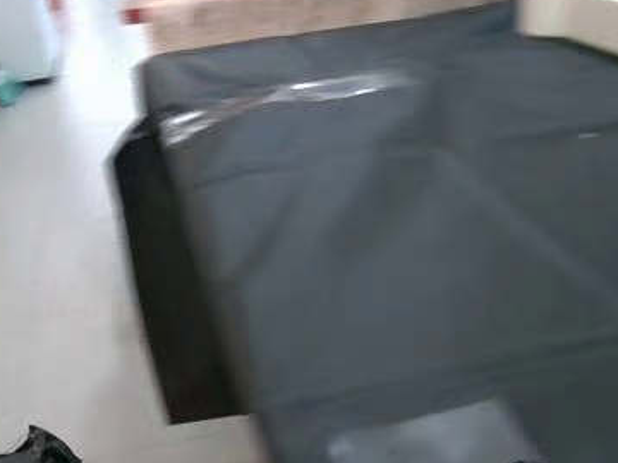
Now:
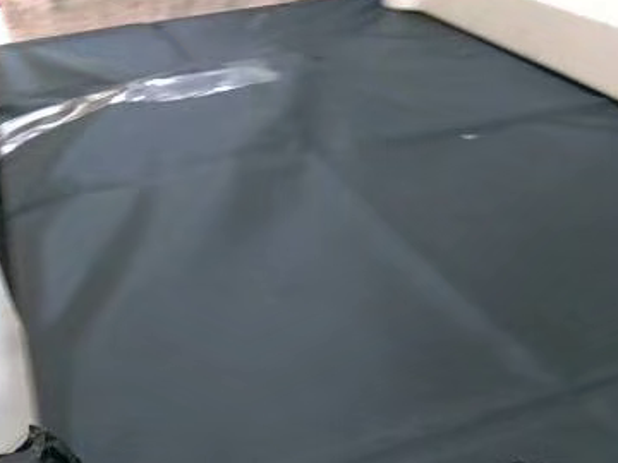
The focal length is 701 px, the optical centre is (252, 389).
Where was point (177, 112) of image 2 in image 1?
[323, 110]
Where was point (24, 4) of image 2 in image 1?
[169, 19]
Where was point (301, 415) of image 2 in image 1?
[441, 349]
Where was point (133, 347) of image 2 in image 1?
[299, 293]
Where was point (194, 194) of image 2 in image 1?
[342, 178]
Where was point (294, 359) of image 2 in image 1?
[434, 308]
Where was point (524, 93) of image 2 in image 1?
out of view
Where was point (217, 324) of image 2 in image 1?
[367, 280]
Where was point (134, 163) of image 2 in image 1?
[287, 153]
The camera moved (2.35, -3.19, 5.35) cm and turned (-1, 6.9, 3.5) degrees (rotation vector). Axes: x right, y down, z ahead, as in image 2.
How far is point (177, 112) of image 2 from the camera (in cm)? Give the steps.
Same point in image 1: (323, 110)
Lens distortion: small
With the camera's turn undone = (323, 110) rotated by (1, -6.9, -3.5) degrees = (221, 95)
Shift in x = 221 - 177 = 44 px
Pixels from centre = 221 - 252 = -31 px
Depth = (focal length * move right - pixels from centre * move ahead) / shift = (701 * 2.35 - (-31) * 5.35) / 44 = (1647.35 - (-165.85)) / 44 = 1813.2 / 44 = 41.2 cm
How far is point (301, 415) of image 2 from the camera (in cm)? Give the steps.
Same point in image 1: (441, 349)
Lens distortion: small
With the camera's turn undone = (441, 349) rotated by (1, -6.9, -3.5) degrees = (350, 329)
Shift in y = 329 - 415 = -86 px
Pixels from centre = 329 - 389 = -60 px
Depth = (focal length * move down - pixels from centre * move ahead) / shift = (701 * (-3.19) - (-60) * 5.35) / (-86) = (-2236.19 - (-321)) / (-86) = -1915.19 / (-86) = 22.3 cm
